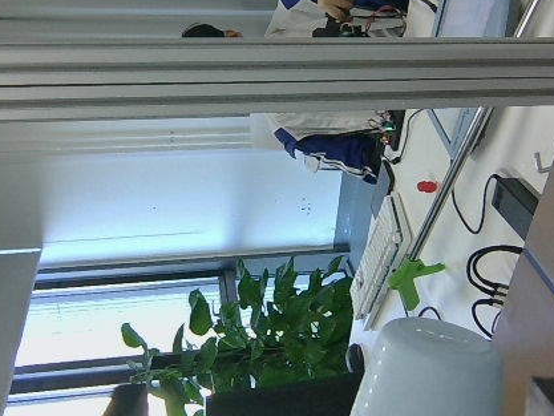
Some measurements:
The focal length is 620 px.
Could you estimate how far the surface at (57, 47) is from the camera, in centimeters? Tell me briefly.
49.3 centimetres.
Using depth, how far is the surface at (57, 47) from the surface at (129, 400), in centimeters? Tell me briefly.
Approximately 42.1 centimetres.
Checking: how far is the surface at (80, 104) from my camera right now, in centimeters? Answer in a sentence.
Its depth is about 51.4 centimetres.
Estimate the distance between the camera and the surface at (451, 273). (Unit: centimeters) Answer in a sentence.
It's 112.2 centimetres away.
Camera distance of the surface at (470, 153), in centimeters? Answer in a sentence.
It's about 90.9 centimetres away.
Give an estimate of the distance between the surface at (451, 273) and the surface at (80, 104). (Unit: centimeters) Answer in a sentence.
They're about 80.0 centimetres apart.
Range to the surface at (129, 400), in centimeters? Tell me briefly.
13.7 centimetres from the camera.
